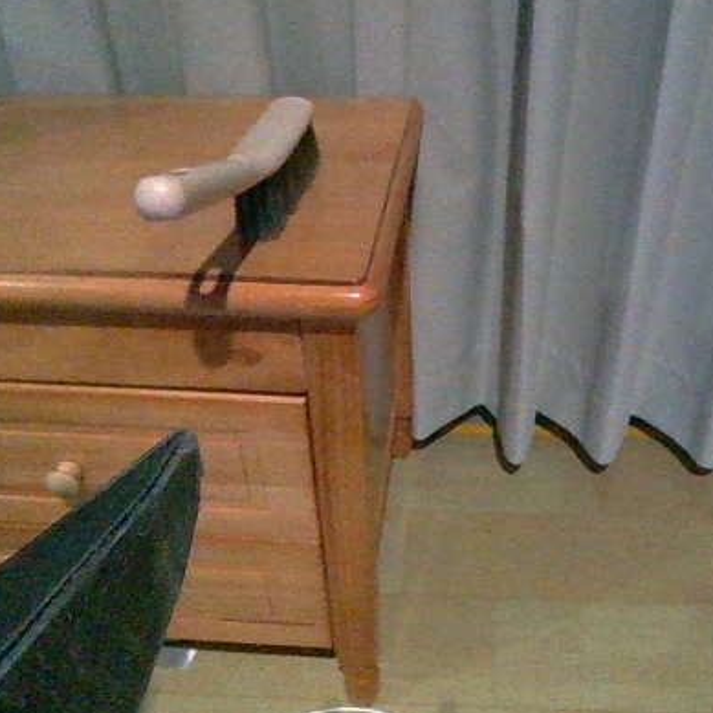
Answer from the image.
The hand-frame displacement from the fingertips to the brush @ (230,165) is 0.128 m to the left, 0.080 m down and 0.333 m forward.
